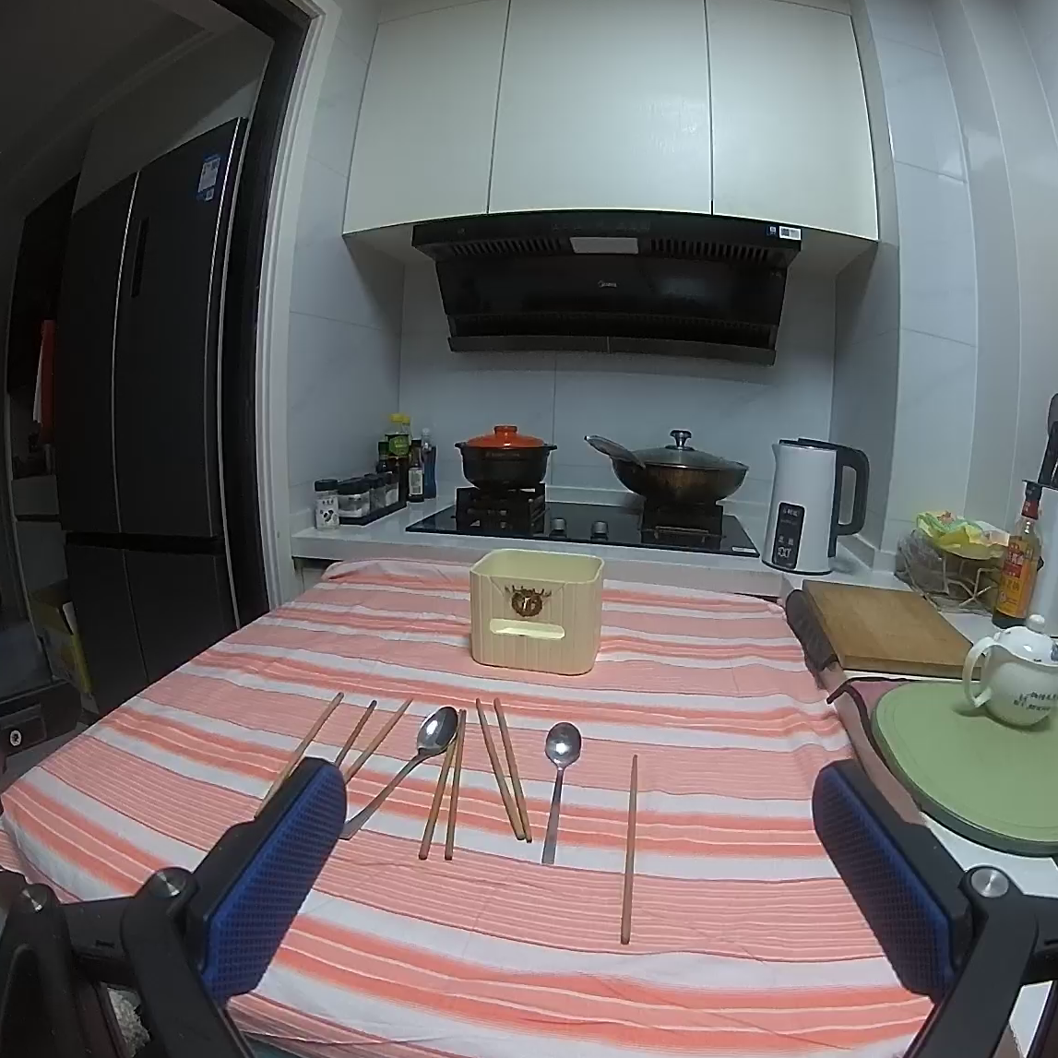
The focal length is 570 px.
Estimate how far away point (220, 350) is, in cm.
96.1
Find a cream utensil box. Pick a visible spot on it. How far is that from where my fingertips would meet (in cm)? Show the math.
Where the fingertips would meet: at (581, 748), depth: about 12.9 cm
Cream utensil box: at (532, 601), depth: about 69.8 cm
Ahead = object depth - fingertip depth = 69.8 - 12.9 = 56.9 cm
Right of the fingertips: about -5.5 cm
Down from the fingertips: about -2.5 cm
Straight-line distance = sqrt(ahead^2 + right^2 + down^2) = sqrt(56.9^2 + (-5.5)^2 + (-2.5)^2) = 57.2 cm
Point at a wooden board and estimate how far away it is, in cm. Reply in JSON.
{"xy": [891, 631], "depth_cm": 67.7}
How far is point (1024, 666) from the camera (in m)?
0.422
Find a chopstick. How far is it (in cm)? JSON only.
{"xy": [522, 810], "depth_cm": 46.4}
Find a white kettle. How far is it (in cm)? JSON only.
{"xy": [804, 527], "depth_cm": 97.3}
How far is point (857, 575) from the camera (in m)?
1.011
